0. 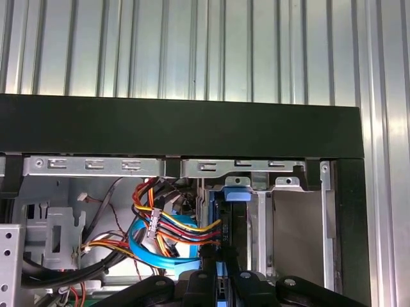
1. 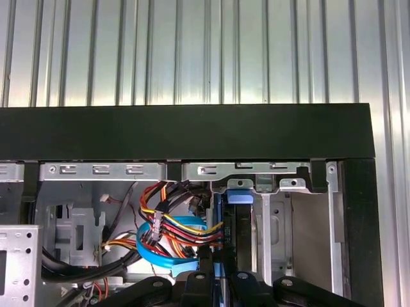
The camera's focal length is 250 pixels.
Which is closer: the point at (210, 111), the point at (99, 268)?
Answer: the point at (210, 111)
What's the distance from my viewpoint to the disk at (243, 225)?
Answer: about 0.173 metres
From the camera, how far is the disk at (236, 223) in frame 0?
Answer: about 0.175 metres
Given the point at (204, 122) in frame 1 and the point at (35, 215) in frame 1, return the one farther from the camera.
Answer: the point at (35, 215) in frame 1
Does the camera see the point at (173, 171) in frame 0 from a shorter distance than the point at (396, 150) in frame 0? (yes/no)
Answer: yes
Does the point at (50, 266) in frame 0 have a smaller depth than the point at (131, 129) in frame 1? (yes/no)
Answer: no
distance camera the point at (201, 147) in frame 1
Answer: about 0.160 metres
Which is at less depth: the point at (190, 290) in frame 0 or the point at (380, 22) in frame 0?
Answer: the point at (190, 290) in frame 0
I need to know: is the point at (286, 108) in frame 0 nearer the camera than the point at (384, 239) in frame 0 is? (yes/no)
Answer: yes
